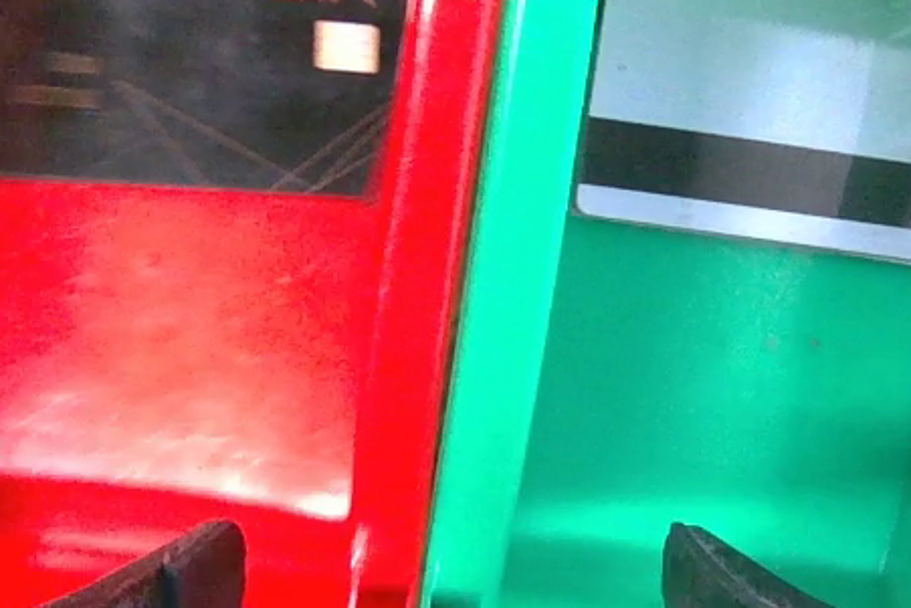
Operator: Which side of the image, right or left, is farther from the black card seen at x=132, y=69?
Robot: right
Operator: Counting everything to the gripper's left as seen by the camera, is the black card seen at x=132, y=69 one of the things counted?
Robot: yes
